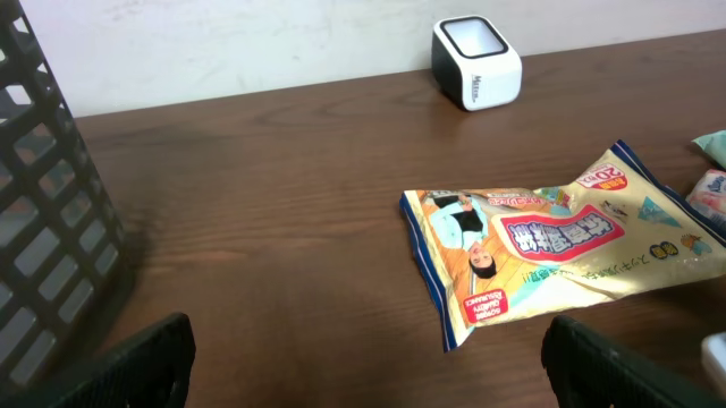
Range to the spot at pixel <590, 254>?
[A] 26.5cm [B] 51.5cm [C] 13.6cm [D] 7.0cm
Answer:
[A] 26.5cm
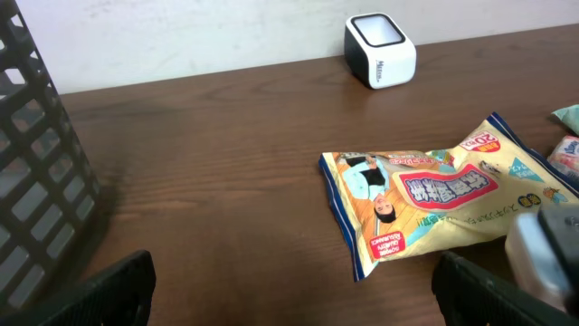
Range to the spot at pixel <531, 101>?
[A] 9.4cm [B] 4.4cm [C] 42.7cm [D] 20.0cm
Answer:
[C] 42.7cm
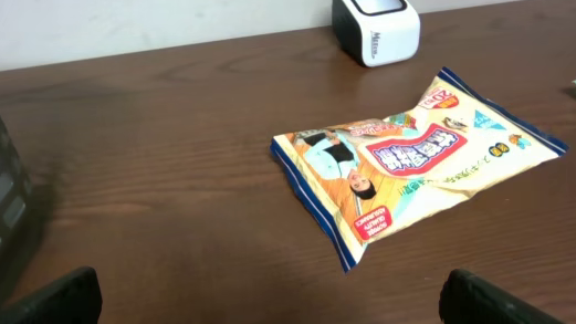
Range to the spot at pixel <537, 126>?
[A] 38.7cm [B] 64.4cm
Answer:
[A] 38.7cm
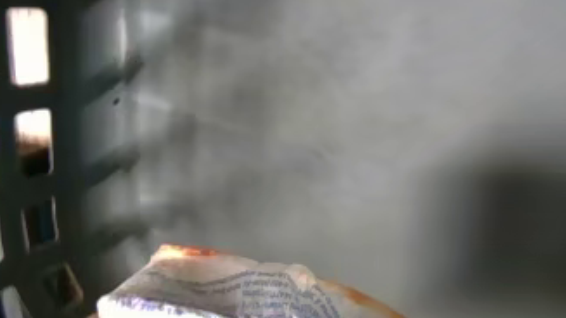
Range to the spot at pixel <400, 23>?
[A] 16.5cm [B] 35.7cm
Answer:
[A] 16.5cm
